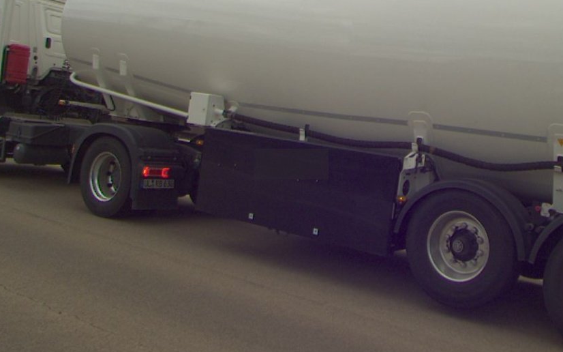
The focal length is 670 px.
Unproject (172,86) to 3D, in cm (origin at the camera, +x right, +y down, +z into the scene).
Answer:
(-134, -109, 865)

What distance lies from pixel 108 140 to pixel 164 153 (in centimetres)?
231

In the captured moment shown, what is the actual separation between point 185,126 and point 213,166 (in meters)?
1.03

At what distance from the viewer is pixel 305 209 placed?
6747 mm

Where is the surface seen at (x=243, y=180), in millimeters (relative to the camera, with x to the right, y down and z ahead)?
(-389, 42, 7396)

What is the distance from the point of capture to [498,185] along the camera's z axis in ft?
20.0

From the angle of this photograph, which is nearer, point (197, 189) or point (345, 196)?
point (345, 196)

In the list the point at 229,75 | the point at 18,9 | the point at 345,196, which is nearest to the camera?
the point at 345,196

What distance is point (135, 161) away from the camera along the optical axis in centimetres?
867

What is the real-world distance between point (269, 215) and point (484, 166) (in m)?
2.29

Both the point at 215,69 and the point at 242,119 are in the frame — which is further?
the point at 215,69

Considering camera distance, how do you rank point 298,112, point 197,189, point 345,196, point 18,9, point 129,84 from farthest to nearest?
point 18,9 → point 129,84 → point 197,189 → point 298,112 → point 345,196

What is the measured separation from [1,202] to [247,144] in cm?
373

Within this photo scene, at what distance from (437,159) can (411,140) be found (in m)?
0.31

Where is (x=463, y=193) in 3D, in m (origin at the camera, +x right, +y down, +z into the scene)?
(1.71, 0.16, 6.17)

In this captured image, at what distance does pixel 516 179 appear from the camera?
19.4ft

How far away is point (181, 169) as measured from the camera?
813 centimetres

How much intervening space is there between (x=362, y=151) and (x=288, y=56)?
126 centimetres

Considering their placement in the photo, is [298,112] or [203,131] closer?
[298,112]

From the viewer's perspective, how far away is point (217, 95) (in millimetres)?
8102

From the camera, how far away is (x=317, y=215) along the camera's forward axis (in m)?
6.70

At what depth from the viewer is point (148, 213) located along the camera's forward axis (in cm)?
823

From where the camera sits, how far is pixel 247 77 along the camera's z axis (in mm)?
7611
